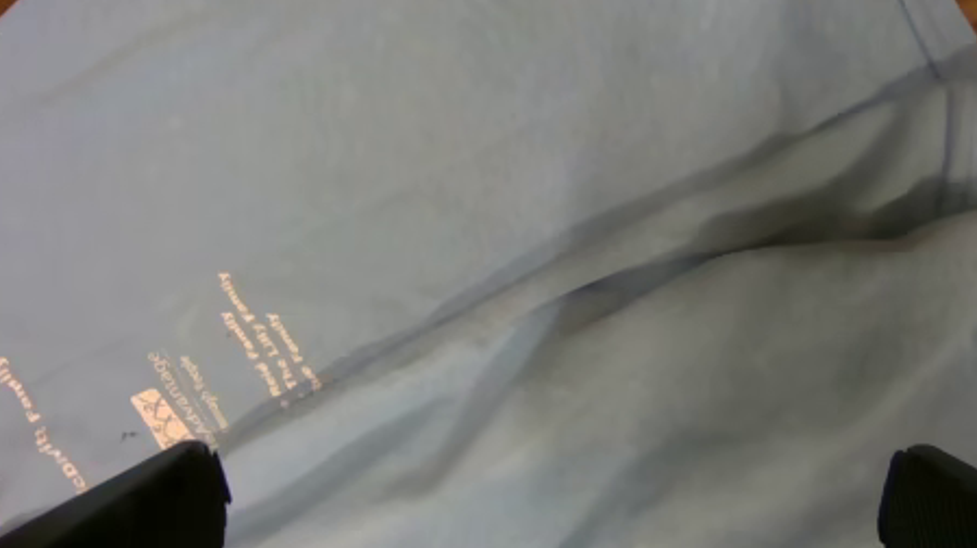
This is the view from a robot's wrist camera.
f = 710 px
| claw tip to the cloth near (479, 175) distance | 15.6 cm. |
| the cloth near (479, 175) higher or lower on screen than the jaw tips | Higher. |
